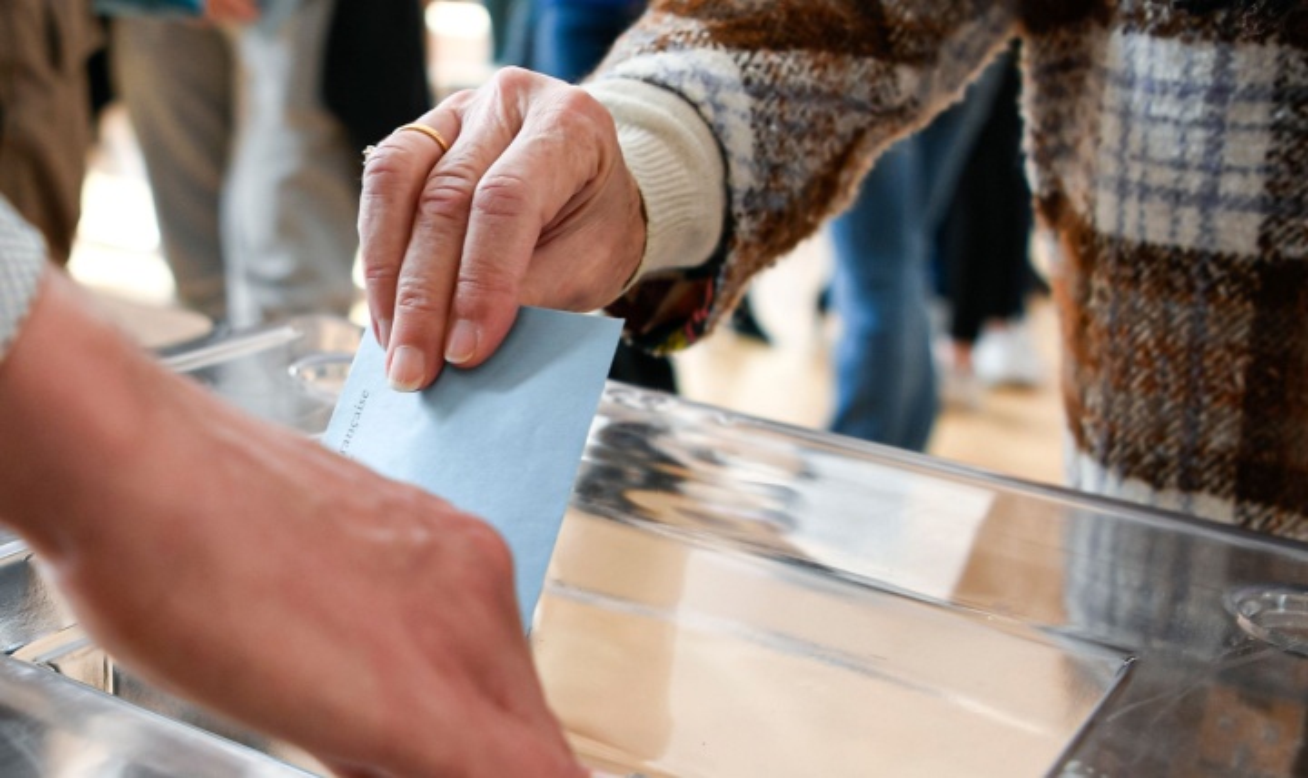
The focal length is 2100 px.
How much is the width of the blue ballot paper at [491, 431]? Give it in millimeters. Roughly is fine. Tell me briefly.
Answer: Somewhere near 91 millimetres.
